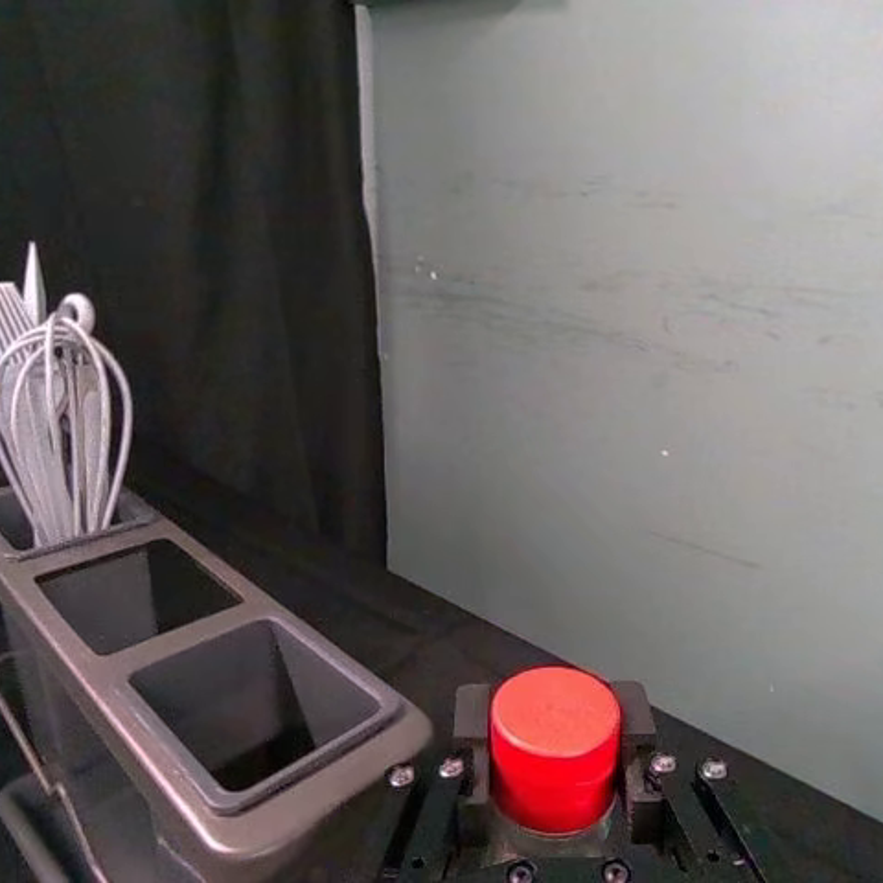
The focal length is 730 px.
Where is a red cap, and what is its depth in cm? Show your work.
Pixel: (554, 720)
Endpoints: (490, 750), (620, 750)
Apparent size = 620 - 490 = 130 px
Actual size ~ 2.4 cm
Depth = focal length * actual size / apparent size = 730 * 2.4 / 130 = 13.5 cm
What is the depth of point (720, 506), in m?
0.71
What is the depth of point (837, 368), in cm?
60.6
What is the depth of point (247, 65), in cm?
79.4
